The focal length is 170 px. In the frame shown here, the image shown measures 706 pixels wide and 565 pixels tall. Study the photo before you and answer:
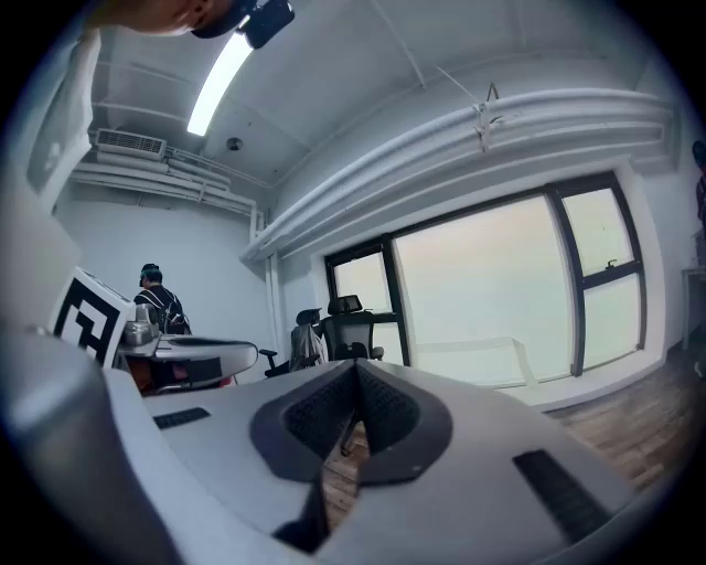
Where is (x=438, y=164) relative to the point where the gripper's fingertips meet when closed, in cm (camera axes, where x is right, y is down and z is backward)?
(66.5, -92.6, -96.9)

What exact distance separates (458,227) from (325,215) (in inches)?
51.68

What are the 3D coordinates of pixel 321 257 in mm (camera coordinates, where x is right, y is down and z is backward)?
(-458, -268, -2295)

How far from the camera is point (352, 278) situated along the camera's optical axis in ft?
7.011

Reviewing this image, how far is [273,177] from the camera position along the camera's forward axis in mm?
2456

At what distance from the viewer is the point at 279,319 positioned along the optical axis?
2257 mm

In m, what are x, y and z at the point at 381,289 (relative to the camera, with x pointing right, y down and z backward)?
(0.310, 0.149, -1.893)

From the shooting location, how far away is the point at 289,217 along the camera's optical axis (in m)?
1.523

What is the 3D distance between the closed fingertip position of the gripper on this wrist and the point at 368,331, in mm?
1517

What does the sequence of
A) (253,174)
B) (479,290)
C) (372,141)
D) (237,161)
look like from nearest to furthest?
(479,290)
(372,141)
(237,161)
(253,174)

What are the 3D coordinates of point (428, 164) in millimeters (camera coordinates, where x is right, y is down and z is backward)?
(553, -832, -1043)

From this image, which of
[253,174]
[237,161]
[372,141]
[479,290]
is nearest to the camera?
[479,290]

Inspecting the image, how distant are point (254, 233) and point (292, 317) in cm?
136.7

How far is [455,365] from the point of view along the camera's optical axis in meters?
1.385

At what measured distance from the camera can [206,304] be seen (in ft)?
6.087

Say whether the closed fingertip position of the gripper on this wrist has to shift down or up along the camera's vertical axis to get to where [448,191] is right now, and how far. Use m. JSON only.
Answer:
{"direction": "up", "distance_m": 0.756}

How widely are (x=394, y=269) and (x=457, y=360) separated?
44.27 inches

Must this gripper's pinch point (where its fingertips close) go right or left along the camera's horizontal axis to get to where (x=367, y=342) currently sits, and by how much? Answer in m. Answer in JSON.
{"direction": "right", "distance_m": 0.136}

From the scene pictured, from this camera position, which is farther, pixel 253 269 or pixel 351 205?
pixel 253 269

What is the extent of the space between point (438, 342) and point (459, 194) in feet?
4.506

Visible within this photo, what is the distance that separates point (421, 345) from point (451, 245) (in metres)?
1.065

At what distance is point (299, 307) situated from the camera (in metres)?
2.266

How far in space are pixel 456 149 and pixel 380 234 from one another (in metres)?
1.104

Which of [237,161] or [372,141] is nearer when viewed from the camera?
[372,141]

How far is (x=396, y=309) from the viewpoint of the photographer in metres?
1.700

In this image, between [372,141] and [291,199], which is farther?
[291,199]

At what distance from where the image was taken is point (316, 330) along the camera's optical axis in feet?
5.566
